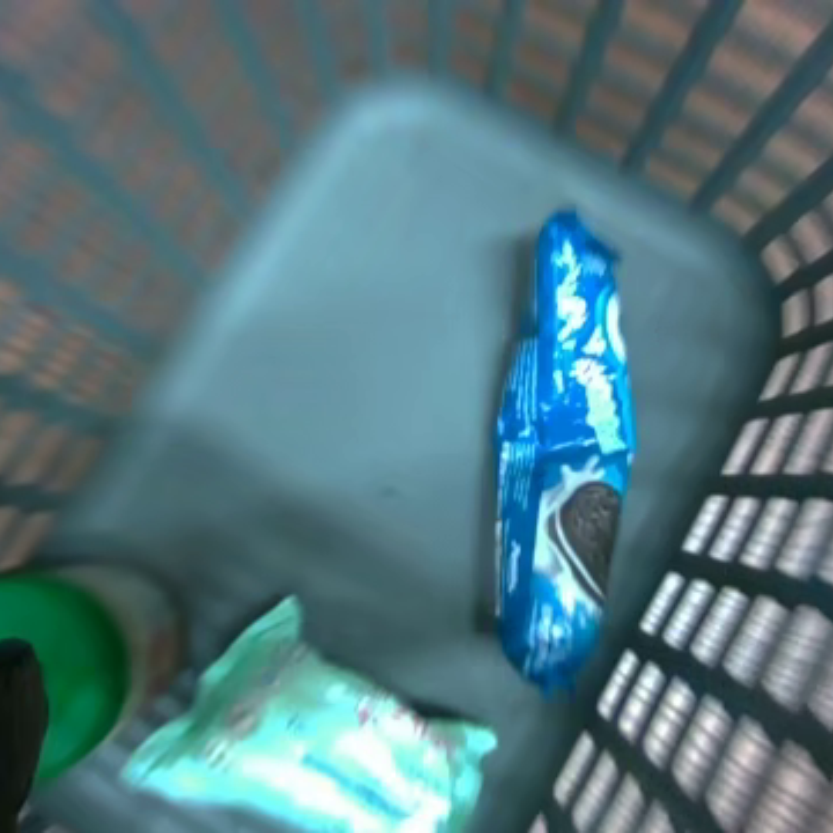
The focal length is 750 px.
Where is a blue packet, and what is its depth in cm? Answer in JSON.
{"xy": [563, 426], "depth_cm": 30.1}
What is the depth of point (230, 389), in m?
0.335
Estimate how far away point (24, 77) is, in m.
0.190
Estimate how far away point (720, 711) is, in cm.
8.2
